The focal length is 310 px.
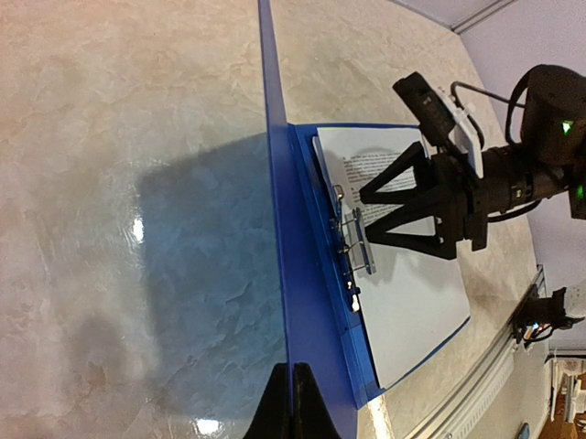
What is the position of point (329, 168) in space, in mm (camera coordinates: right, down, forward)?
(41, -49, 326)

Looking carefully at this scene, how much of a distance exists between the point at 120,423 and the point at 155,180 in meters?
0.202

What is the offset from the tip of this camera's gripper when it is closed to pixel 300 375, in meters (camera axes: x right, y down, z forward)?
(0.003, -0.006, -0.010)

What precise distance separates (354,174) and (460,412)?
42.0 centimetres

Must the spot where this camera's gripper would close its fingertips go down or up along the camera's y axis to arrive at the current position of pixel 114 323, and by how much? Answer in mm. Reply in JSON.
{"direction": "down", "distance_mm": 30}

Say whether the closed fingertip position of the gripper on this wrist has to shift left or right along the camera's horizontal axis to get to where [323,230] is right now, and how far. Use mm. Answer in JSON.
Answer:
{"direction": "right", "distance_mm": 33}

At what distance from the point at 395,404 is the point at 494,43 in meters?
0.925

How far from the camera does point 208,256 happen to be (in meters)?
0.250

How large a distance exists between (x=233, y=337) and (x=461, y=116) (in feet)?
0.828

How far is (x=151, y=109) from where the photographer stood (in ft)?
0.812

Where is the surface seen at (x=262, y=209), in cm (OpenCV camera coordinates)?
(-2.6, -0.4, 28.5)

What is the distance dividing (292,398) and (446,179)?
20.9cm

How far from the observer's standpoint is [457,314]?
402 mm

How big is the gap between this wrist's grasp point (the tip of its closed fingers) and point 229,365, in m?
0.171

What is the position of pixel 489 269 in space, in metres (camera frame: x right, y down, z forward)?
(0.368, 0.101, 0.491)

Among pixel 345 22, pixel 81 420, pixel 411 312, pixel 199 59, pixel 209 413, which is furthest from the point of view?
pixel 345 22

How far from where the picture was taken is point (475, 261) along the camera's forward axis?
1.530ft

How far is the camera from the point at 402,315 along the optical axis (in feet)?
1.124

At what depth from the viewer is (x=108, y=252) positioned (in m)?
0.209

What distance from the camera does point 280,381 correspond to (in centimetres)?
7.9

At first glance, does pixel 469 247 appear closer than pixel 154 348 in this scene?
No

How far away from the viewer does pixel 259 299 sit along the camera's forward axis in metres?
0.264

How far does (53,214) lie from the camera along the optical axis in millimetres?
191

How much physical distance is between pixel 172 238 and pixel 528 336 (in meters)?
0.787

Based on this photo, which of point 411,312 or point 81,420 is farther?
point 411,312

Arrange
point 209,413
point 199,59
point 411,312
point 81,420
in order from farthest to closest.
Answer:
point 411,312 → point 199,59 → point 209,413 → point 81,420

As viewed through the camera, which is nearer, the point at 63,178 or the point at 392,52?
the point at 63,178
